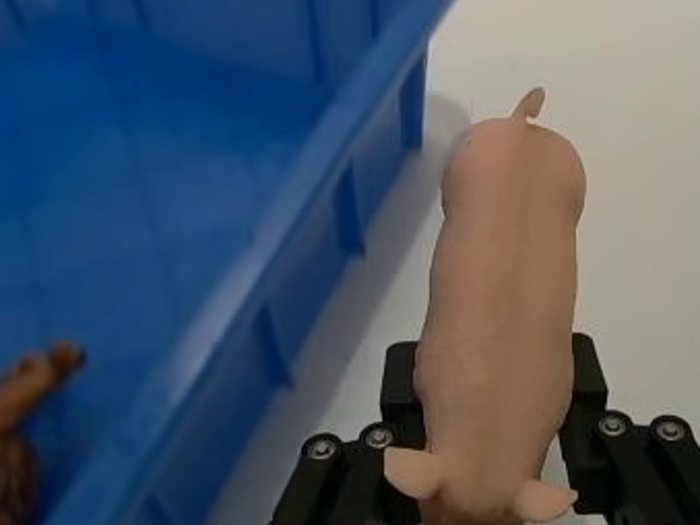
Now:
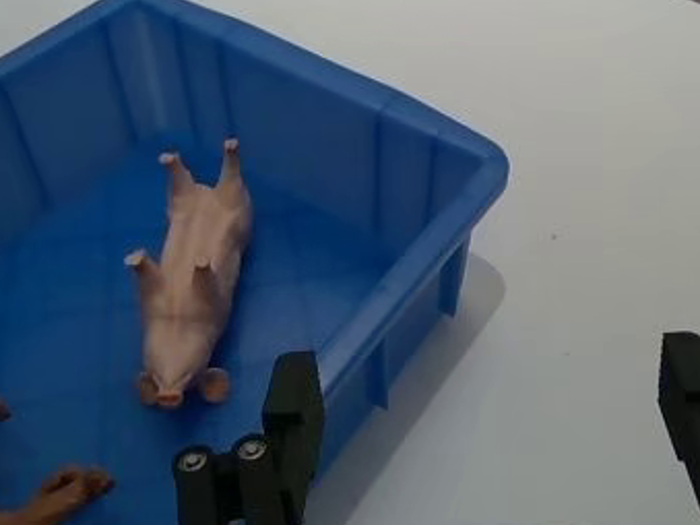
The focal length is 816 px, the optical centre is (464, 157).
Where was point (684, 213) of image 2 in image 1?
[651, 22]
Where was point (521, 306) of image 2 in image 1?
hidden
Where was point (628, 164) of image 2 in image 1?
out of view
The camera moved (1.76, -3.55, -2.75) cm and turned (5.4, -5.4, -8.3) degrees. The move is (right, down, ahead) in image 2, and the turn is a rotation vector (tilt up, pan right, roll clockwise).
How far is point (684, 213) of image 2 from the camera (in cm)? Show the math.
In image 1: (651, 22)
Lens distortion: small
Without the rotation = (651, 22) rotated by (-5.4, 5.4, 8.3) degrees = (744, 132)
Disparity in y = 132 - 213 = -81 px
Pixels from centre = 132 - 157 = -25 px
Depth = (focal length × move down - pixels from centre × move ahead) / disparity = (816 × (-3.55) - (-25) × (-2.75)) / (-81) = (-2896.8 - 68.75) / (-81) = -2965.55 / (-81) = 36.6 cm
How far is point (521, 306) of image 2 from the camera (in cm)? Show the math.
In image 1: hidden, so can't triangulate
Depth ≈ 32.1 cm
